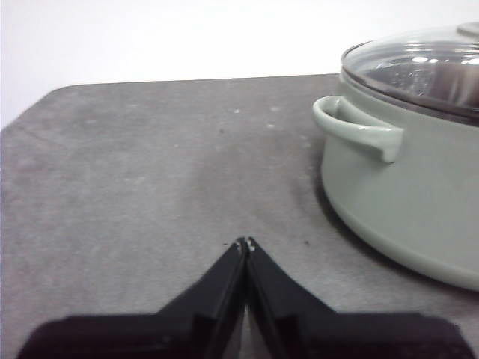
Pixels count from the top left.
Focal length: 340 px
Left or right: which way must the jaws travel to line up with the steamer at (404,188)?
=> right
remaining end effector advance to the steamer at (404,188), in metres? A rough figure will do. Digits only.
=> 0.10
